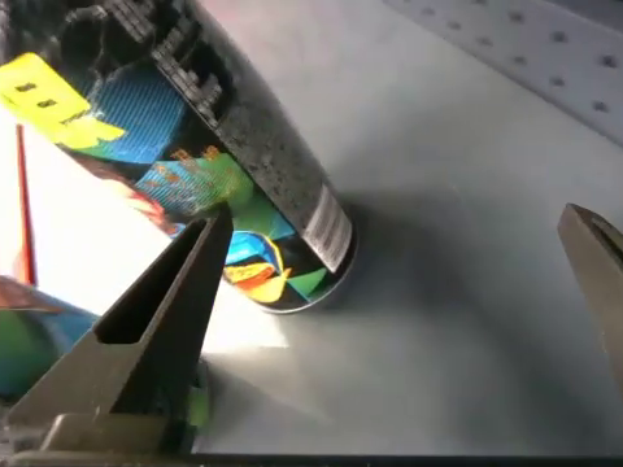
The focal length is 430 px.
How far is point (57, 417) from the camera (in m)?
0.06
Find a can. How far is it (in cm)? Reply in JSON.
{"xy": [123, 73], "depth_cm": 9.2}
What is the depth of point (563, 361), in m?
0.15
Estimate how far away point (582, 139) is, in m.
0.20
